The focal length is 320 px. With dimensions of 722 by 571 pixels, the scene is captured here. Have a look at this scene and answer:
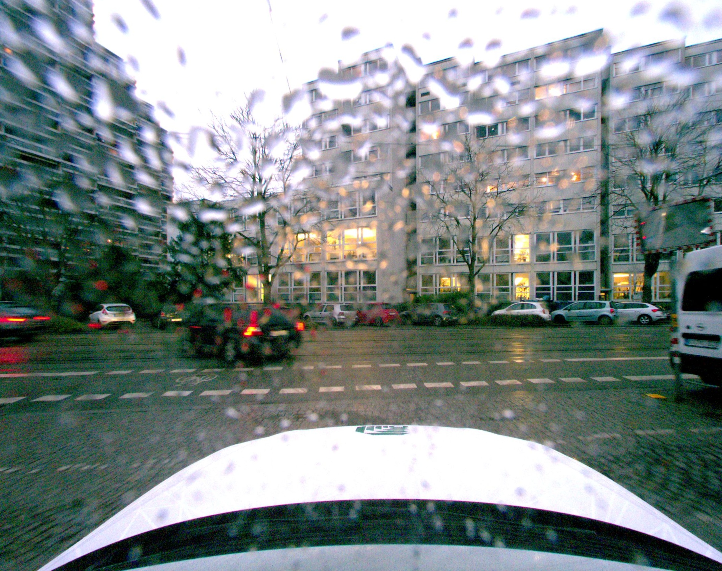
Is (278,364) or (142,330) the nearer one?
(278,364)

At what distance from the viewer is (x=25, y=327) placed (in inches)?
509

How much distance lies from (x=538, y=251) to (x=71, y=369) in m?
37.1

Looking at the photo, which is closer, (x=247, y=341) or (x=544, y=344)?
(x=247, y=341)

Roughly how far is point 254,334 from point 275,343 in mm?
574

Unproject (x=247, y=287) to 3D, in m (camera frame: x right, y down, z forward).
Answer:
(-11.53, 0.27, 33.88)

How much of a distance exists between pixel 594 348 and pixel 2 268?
27665 millimetres

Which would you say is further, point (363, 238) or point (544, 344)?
point (363, 238)

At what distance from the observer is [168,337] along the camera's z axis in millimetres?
18573

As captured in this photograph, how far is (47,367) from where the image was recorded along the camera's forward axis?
8.48m

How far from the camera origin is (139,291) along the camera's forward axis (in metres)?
27.1

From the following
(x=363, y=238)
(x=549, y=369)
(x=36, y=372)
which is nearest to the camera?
(x=549, y=369)

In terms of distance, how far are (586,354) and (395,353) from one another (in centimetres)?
546

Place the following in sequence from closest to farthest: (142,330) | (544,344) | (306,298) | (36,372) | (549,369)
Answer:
(549,369) < (36,372) < (544,344) < (142,330) < (306,298)

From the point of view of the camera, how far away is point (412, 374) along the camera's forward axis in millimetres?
6943

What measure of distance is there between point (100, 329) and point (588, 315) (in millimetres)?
29366

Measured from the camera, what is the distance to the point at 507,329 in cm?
1723

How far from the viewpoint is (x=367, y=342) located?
1202 centimetres

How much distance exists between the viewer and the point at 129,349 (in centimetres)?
1120

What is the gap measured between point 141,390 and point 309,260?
81.9ft

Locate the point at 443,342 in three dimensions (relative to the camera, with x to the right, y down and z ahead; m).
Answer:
(3.04, 2.07, 11.55)

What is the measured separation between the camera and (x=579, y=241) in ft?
95.3

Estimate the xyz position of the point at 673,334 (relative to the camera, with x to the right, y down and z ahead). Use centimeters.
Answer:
(562, 86, 545)
